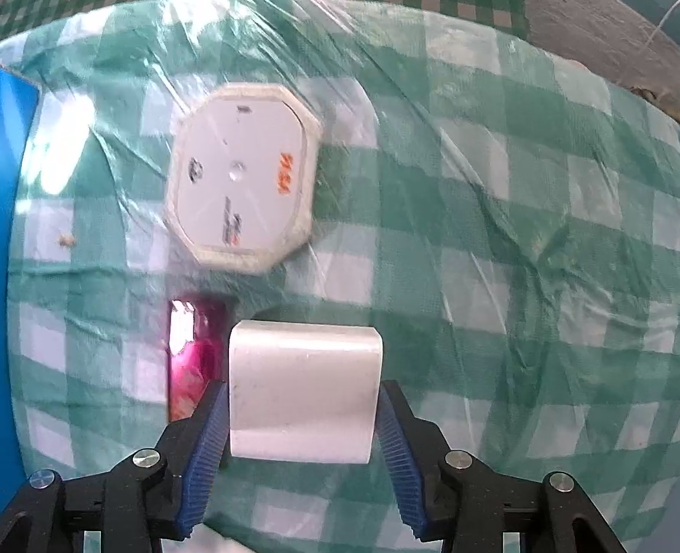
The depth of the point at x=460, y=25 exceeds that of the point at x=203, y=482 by 5.9 centimeters.
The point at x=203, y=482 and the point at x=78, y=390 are 11.3 centimeters apart.
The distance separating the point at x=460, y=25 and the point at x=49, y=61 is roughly 21.2 centimeters.
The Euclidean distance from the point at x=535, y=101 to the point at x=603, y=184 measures 5.1 centimeters.
